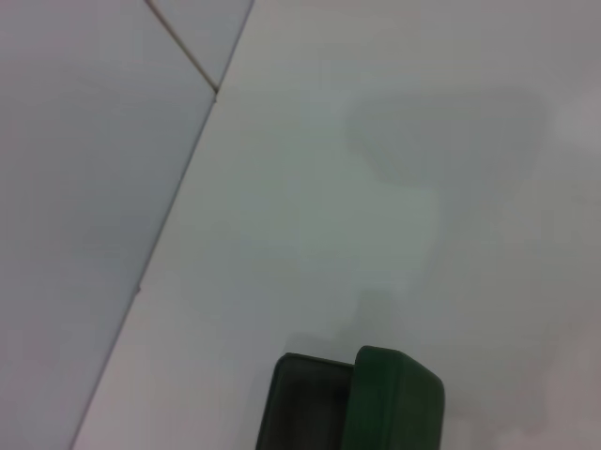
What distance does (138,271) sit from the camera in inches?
12.39

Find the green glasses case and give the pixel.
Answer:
(395, 402)

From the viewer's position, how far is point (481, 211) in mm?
271

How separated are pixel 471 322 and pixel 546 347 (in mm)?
31

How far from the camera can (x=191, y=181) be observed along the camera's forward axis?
1.084 feet

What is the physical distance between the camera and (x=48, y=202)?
25.3 centimetres

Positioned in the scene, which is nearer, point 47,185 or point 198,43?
point 47,185

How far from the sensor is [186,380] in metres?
0.289

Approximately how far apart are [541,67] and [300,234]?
5.74 inches

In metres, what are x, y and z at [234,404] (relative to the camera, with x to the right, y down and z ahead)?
(-0.029, 0.086, 0.277)

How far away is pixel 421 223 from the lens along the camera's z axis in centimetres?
27.8

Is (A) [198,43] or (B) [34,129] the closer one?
(B) [34,129]

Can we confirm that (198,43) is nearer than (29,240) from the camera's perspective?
No

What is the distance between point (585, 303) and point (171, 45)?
0.775 feet

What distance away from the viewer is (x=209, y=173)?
32.8 cm

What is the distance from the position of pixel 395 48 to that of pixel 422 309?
14.9 centimetres

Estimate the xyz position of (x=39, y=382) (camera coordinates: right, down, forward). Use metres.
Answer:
(-0.118, 0.072, 0.269)

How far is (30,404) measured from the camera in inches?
10.48
